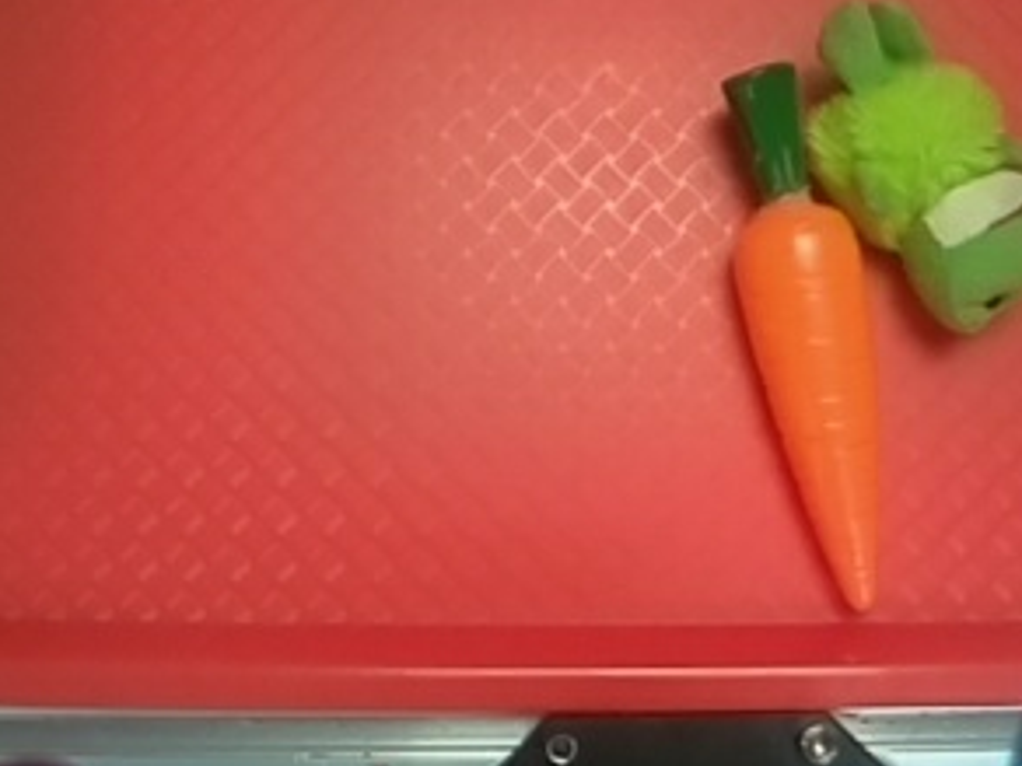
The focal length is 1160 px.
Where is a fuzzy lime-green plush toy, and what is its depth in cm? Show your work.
Position in the image: (915, 152)
Endpoints: (854, 219), (991, 100)
Size in the image = √((991 - 854)² + (219 - 100)²) = 181 px
Physical size ≈ 4.0 cm
Depth = focal length · physical size / size in the image = 1160 · 4.0 / 181 = 25.6 cm
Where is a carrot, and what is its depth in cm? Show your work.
Position in the image: (799, 264)
Endpoints: (769, 69), (844, 595)
Size in the image = √((844 - 769)² + (595 - 69)²) = 531 px
Physical size ≈ 12.2 cm
Depth = focal length · physical size / size in the image = 1160 · 12.2 / 531 = 26.7 cm
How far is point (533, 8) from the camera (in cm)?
28.7
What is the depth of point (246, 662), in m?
0.27
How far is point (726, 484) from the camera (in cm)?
28.1
